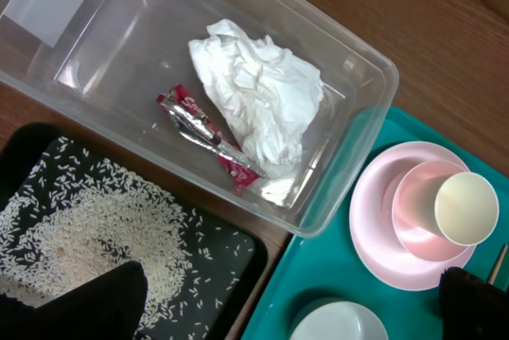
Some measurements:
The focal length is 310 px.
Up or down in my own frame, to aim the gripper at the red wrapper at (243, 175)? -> down
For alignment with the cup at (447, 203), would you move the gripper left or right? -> right
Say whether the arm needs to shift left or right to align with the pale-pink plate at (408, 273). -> right
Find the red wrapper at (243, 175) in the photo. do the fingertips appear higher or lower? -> lower
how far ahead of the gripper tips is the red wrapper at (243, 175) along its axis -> around 23.5cm
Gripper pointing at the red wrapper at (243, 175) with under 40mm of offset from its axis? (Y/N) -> N
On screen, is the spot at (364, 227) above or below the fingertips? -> above
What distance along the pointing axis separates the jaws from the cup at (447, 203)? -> around 20.6cm
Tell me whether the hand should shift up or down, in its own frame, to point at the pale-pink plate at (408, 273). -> down
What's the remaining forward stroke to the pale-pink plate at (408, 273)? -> around 22.6cm
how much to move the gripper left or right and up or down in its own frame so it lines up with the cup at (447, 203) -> 16.2cm to the right / 10.1cm down
